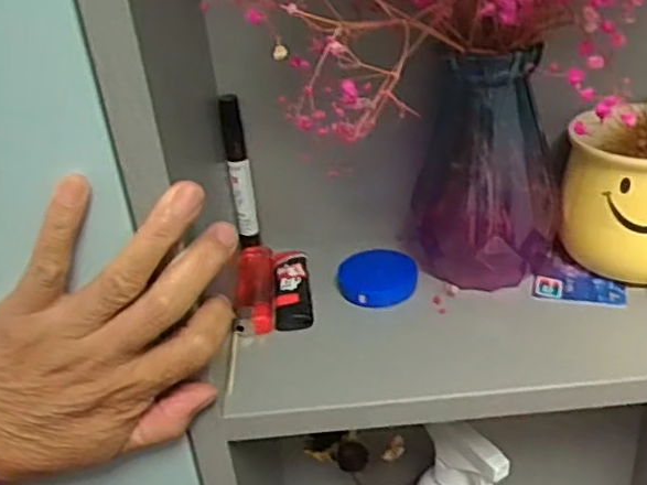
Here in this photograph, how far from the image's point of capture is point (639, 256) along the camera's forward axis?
1.361ft

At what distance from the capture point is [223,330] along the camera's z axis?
33.5 cm

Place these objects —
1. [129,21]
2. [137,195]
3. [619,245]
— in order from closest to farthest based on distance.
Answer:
[129,21]
[137,195]
[619,245]

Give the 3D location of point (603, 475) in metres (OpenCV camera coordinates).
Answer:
(0.259, 0.216, 0.659)

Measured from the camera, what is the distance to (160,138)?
29.2cm

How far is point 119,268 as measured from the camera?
0.303 m

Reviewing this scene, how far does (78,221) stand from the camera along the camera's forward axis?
11.89 inches

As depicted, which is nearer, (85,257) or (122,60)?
(122,60)

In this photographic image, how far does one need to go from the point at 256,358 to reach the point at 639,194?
23.6 centimetres

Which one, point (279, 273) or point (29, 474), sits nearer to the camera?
point (29, 474)

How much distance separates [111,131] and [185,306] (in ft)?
0.265

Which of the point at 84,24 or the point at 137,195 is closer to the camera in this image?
the point at 84,24

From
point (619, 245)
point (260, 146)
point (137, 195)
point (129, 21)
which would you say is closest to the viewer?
point (129, 21)

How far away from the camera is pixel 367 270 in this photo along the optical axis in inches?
18.06

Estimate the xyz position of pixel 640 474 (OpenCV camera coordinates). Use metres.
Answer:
(0.283, 0.207, 0.634)

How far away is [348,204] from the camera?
19.12 inches

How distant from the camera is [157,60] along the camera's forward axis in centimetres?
29.7

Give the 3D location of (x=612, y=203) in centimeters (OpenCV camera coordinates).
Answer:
(16.5, -2.2, 40.7)

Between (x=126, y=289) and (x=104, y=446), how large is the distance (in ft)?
0.270

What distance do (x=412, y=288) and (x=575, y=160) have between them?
0.126 metres

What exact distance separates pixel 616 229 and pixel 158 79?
27.2cm

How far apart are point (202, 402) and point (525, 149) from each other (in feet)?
0.737

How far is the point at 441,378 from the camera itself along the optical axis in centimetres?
42.3
